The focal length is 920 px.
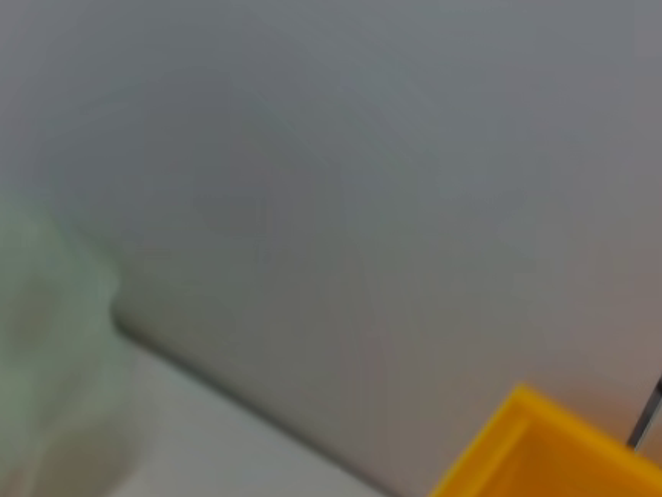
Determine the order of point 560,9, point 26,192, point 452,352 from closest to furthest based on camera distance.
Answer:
1. point 560,9
2. point 452,352
3. point 26,192

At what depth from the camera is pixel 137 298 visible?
0.46 metres

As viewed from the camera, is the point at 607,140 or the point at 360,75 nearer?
the point at 607,140

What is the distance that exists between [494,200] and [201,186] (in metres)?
0.14

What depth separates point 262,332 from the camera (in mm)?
419

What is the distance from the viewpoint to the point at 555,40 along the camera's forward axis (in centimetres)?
27.3

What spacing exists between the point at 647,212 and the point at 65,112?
257 mm

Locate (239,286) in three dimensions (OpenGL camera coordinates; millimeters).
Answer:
(-40, -17, -411)

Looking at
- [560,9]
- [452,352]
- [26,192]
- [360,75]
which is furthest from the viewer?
[26,192]

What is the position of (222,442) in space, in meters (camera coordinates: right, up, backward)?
(-0.050, -0.089, -0.430)

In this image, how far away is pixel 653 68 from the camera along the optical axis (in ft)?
0.86

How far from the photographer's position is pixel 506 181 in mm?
307

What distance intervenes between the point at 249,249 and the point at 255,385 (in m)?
0.08

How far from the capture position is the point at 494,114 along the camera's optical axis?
29.7 centimetres

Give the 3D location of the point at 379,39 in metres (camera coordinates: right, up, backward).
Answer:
(0.016, 0.069, -0.307)

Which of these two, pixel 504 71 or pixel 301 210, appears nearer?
pixel 504 71

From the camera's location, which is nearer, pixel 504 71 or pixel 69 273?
pixel 504 71

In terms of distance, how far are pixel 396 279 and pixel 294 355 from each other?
7.9 cm

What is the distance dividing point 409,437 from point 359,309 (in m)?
0.07

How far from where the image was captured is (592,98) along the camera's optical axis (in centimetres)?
27.6

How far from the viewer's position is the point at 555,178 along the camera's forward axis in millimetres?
297

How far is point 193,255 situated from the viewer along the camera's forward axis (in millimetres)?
418

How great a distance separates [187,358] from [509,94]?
235mm
